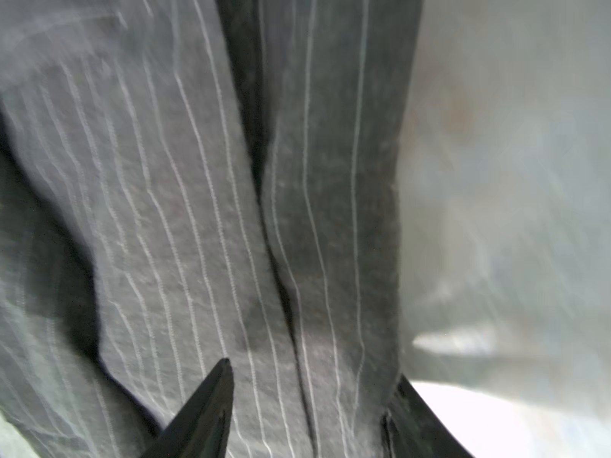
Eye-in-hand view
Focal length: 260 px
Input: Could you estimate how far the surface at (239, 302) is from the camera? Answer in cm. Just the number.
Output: 9.3
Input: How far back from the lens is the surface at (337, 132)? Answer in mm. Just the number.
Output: 67
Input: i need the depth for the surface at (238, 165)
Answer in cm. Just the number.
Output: 7.8
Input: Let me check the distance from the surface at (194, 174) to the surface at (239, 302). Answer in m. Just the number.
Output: 0.045
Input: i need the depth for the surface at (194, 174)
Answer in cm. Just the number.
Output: 8.2
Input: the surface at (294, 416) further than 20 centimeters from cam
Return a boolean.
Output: false
